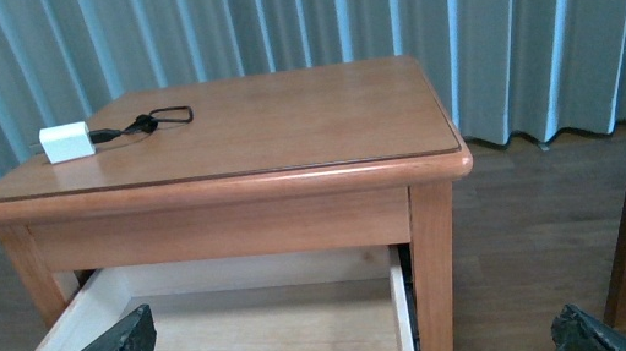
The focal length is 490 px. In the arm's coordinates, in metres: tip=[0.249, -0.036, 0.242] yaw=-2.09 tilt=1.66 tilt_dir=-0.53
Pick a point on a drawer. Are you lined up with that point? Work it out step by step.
Drawer: at (270, 350)
Going straight down, the gripper lands: below the image
Error right in the image ~ -0.095 m
Error up in the image ~ 0.320 m
Image right, in the arm's axes = (cos(yaw), sin(yaw)) = (cos(-2.09), sin(-2.09)) = (-0.496, -0.868)
Image up, in the arm's axes = (-sin(yaw), cos(yaw)) = (0.868, -0.496)
Move = error right * image right + error up * image up = -0.095 * (-0.496, -0.868) + 0.320 * (0.868, -0.496) = (0.325, -0.076) m
Goal = tip + move = (0.249, -0.036) + (0.325, -0.076) = (0.574, -0.112) m
Length of the move = sqrt(0.325**2 + (-0.076)**2) = 0.334 m
Lined up (within 0.02 m)? 0.334 >= 0.02, so no
